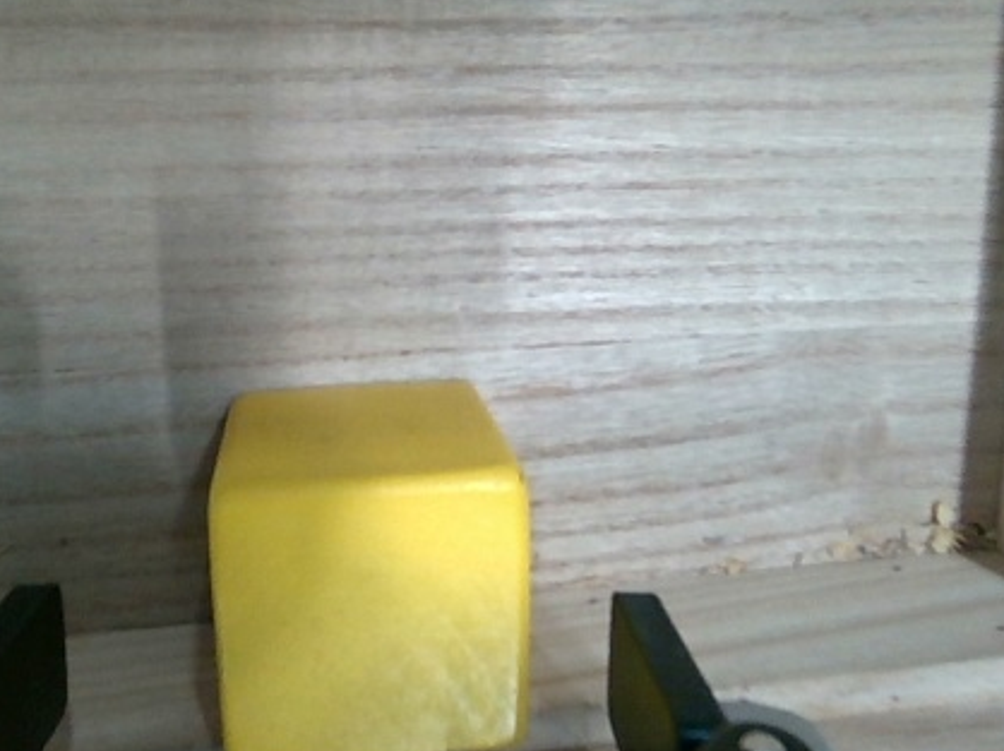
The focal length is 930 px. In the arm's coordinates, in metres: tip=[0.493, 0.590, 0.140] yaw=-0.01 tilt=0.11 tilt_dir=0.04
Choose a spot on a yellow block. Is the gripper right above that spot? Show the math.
Yellow block: at (368, 565)
Where the gripper would land: (346, 615)
Gap right in the picture ≈ 0.003 m
Gap up in the picture ≈ 0.017 m
Picture right, in the arm's axes = (cos(yaw), sin(yaw)) = (cos(-0.01), sin(-0.01)) = (1.000, -0.010)
Picture up, in the arm's axes = (-sin(yaw), cos(yaw)) = (0.010, 1.000)
Move = gap right × picture right + gap up × picture up = 0.003 × (1.000, -0.010) + 0.017 × (0.010, 1.000) = (0.003, 0.017) m
New position = tip + move = (0.493, 0.590) + (0.003, 0.017) = (0.496, 0.607) m
Distance to move = √(0.003² + 0.017²) = 0.017 m
Lined up (within 0.02 m)? 0.017 < 0.02, so yes
